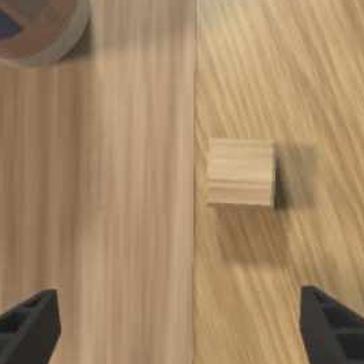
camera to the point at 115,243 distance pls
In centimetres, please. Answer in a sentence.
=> The point at 115,243 has a depth from the camera of 25.5 centimeters.
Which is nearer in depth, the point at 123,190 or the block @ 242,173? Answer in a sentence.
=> Weighing the point at 123,190 against the block @ 242,173 for camera distance, the nearer is the block @ 242,173.
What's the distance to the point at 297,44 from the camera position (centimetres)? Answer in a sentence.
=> The camera sees the point at 297,44 at a depth of 24.9 centimeters.
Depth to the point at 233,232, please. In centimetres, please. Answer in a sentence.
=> Along the camera's viewing axis, the point at 233,232 is 24.7 centimeters out.
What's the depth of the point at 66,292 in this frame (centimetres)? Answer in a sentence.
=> Seen from the camera, the point at 66,292 lies at a depth of 25.7 centimeters.
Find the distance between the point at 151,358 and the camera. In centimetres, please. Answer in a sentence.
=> Measured from the camera, the point at 151,358 is 24.7 centimeters away.
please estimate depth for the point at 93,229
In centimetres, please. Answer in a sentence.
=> From the lens, the point at 93,229 is about 25.8 centimeters away.
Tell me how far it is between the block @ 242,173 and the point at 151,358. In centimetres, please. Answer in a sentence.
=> Going straight from the block @ 242,173 to the point at 151,358 covers 10.2 centimeters.
